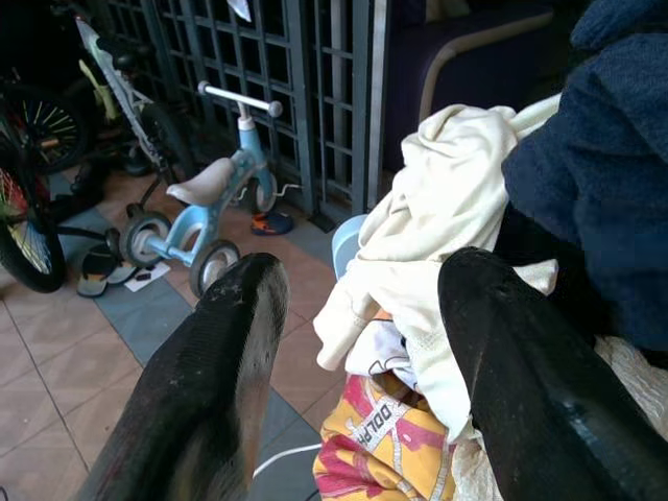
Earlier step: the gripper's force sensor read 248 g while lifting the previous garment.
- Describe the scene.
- A pile of clothes and fabric, including a cream garment, a yellow and pink printed cloth and a dark blue item, sits on the right between and beside two black gripper fingers. On the left, a small light blue ride-on bike stands on a tiled floor near larger bicycles and some footwear. A dark metal grille runs behind them.
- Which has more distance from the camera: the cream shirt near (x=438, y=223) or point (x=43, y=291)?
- Point (x=43, y=291)
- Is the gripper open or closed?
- The gripper is open.
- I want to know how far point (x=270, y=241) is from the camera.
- 1.34 m
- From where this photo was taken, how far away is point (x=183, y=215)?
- 1.22 m
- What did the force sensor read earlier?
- The force sensor read 248 g.
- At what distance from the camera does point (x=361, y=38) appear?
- 1.05 m
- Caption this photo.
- Gripper over laundry near parked bikes
